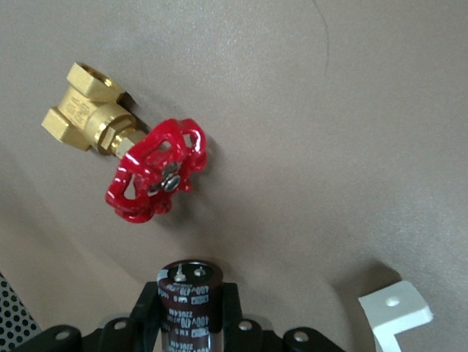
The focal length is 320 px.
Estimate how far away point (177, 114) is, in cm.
15.8
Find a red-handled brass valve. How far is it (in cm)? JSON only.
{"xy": [157, 164], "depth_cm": 12.0}
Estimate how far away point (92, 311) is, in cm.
18.8
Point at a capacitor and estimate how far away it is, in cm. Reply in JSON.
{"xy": [190, 283], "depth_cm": 13.8}
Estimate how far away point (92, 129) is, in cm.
14.0
